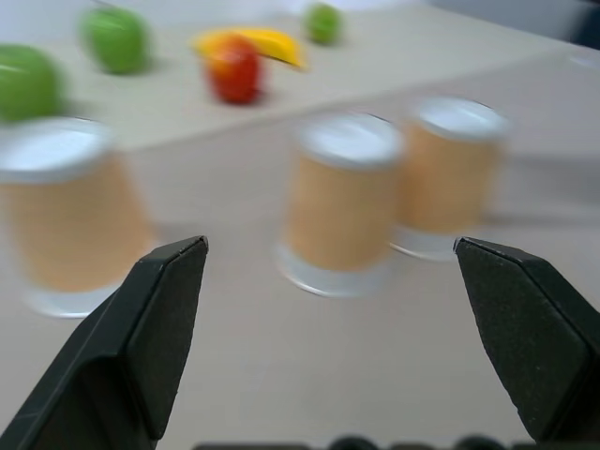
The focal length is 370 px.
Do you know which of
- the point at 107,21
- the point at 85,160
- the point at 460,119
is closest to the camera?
the point at 85,160

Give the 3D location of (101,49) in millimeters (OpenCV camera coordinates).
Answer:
(-254, -227, 466)

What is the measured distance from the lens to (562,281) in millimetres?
72

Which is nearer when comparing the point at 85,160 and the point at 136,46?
the point at 85,160

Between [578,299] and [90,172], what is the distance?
195mm

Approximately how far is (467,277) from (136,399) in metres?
0.08

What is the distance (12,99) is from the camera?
0.34 metres

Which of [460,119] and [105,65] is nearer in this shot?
[460,119]

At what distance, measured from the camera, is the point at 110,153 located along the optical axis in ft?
0.63

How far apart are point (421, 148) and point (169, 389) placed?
0.648 feet

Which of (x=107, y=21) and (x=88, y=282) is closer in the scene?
(x=88, y=282)

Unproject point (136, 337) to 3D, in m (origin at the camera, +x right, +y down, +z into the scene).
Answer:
(-0.027, 0.018, 0.061)

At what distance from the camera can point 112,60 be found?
471 millimetres

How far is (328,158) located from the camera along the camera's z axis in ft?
0.63

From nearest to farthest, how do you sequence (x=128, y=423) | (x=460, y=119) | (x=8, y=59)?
(x=128, y=423)
(x=460, y=119)
(x=8, y=59)

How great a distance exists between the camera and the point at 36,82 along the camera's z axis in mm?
339

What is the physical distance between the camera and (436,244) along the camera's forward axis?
0.25 metres

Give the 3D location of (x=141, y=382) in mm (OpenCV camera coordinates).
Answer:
(-27, 27, 62)

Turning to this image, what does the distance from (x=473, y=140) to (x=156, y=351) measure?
0.673 feet

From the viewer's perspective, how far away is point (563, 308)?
0.217 feet

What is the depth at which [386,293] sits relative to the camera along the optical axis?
0.23m

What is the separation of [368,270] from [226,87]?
0.916ft

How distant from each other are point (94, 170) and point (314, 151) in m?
0.11
